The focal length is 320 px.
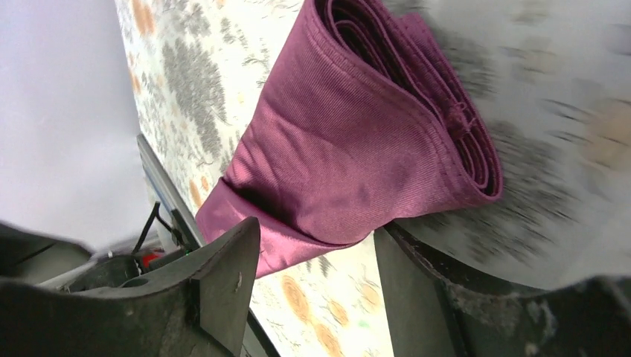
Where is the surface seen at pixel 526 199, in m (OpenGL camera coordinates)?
(0.064, -0.005, -0.098)

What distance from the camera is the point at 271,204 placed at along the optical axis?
184 mm

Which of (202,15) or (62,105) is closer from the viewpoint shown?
(202,15)

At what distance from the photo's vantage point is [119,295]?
5.5 cm

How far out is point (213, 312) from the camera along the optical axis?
0.277 ft

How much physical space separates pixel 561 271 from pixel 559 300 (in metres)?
0.073

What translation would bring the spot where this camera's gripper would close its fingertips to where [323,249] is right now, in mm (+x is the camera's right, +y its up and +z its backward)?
(3, -15, -12)

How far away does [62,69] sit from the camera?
49.3 centimetres

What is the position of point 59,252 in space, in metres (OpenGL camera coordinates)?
(-0.173, -0.047, -0.213)

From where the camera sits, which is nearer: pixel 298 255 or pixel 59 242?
pixel 298 255

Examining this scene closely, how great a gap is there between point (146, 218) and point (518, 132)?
2.689ft

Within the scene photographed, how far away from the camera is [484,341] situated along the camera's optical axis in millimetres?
56

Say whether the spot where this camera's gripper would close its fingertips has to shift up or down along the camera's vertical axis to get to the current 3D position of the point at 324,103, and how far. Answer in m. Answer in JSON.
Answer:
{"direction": "up", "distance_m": 0.047}

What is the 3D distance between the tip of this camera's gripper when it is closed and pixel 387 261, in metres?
0.040

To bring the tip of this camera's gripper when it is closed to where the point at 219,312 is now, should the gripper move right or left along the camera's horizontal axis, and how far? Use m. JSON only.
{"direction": "left", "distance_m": 0.027}

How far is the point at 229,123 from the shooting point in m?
0.256

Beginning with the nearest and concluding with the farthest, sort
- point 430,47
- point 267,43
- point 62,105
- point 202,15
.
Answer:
point 430,47
point 267,43
point 202,15
point 62,105

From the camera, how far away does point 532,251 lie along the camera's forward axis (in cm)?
10.1

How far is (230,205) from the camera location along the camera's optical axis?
0.219 metres

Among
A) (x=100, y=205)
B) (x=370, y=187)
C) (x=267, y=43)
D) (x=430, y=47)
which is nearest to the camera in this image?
(x=430, y=47)

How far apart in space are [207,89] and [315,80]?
0.185 metres

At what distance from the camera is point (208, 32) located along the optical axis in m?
0.238

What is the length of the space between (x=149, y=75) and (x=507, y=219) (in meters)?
0.444

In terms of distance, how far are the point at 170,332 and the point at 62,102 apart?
2.038 feet

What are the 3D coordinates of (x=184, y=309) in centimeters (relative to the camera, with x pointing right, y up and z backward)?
(-2.8, -2.7, -6.7)

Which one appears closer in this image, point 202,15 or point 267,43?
point 267,43
